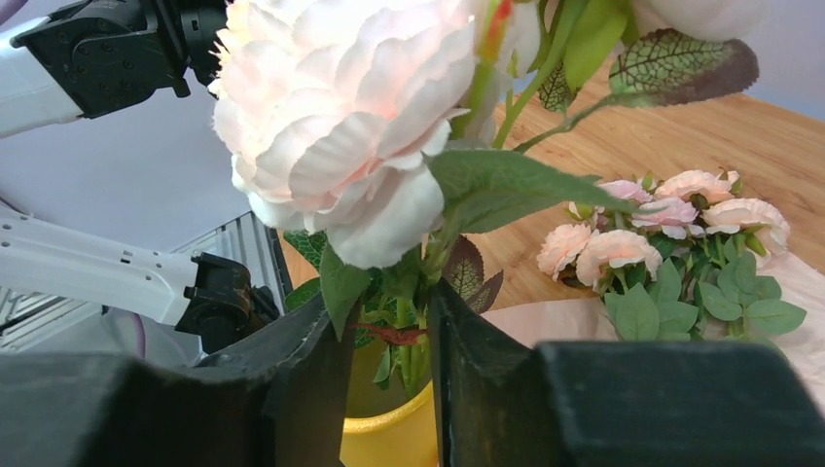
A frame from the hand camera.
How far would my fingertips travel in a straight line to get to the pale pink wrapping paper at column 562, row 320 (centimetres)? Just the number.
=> 29.5
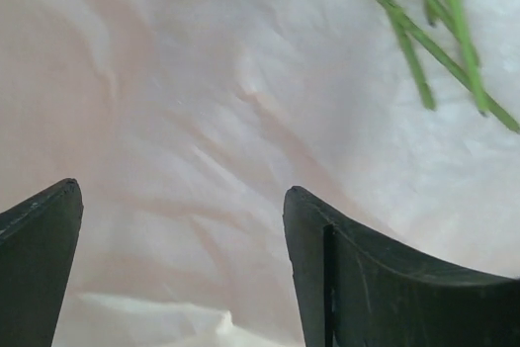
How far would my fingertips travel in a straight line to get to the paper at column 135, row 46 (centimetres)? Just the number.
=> 17.0
